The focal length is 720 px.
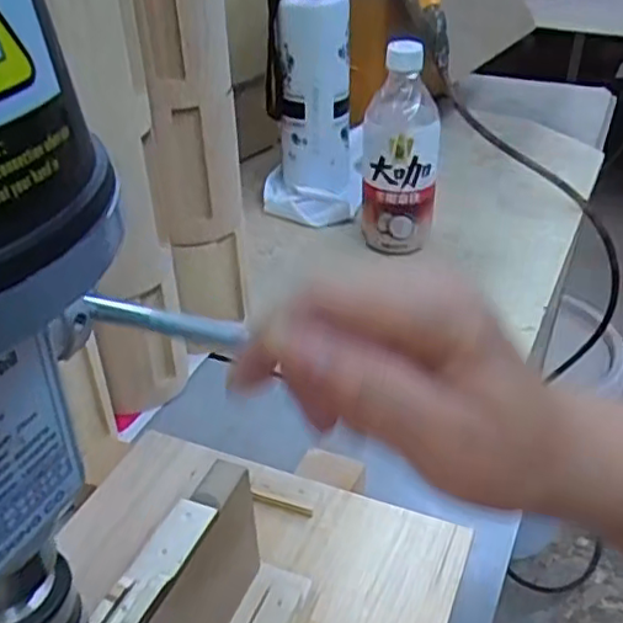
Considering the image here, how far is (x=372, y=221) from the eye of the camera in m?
0.661

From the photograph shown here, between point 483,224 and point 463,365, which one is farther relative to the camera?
point 483,224

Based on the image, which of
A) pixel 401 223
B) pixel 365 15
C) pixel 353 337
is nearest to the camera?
pixel 353 337

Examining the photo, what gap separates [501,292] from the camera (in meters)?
0.628

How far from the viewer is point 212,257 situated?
1.720 feet

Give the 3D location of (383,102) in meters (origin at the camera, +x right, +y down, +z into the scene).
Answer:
(0.064, -0.184, 0.633)

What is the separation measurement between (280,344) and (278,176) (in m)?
0.613

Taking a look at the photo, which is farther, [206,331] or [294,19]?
[294,19]

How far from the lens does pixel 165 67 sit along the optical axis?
1.472 ft

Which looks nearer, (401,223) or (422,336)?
(422,336)

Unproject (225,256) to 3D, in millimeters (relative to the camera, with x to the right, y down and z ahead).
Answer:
(-63, -40, 533)

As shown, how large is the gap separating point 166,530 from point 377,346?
0.155 meters

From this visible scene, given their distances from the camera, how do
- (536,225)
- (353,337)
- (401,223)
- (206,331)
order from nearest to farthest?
(353,337), (206,331), (401,223), (536,225)

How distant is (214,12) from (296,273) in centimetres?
28.1

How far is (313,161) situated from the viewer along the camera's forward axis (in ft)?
2.461

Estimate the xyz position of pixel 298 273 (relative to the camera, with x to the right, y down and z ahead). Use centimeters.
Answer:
(-1.2, -3.6, 68.3)

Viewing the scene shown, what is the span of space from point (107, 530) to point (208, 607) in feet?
0.379

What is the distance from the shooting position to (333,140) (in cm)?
73.4

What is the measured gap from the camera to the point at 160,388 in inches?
20.59

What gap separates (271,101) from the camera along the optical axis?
737mm

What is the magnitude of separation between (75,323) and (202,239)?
30.6cm

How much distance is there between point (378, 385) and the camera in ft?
0.602

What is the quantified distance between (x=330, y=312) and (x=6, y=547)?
95 mm
